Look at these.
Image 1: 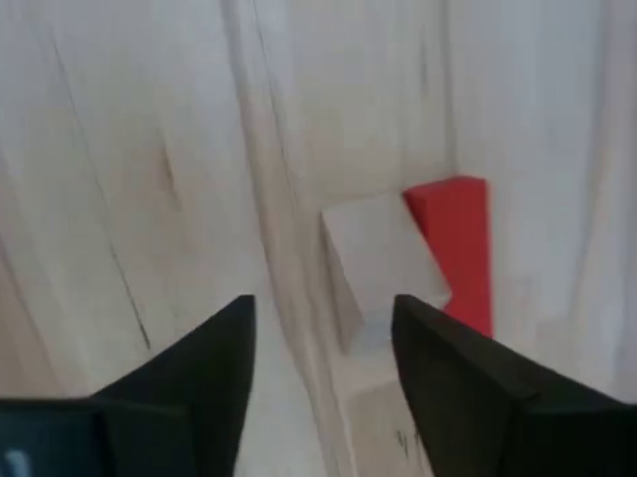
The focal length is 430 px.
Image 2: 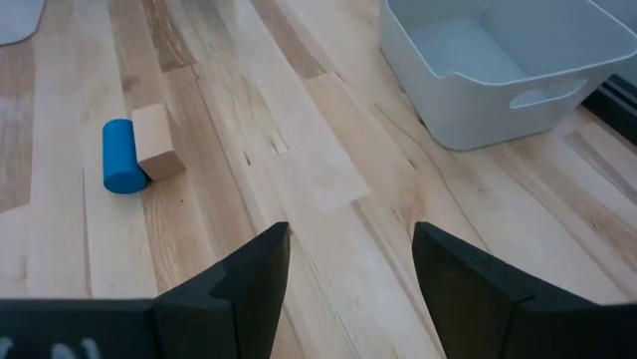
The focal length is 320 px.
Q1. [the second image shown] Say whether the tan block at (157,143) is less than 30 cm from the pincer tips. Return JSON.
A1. {"result": true}

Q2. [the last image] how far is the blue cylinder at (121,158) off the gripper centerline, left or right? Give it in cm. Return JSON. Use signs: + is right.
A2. {"right_cm": -17.2}

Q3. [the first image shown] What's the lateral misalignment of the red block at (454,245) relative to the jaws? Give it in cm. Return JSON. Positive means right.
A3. {"right_cm": 4.4}

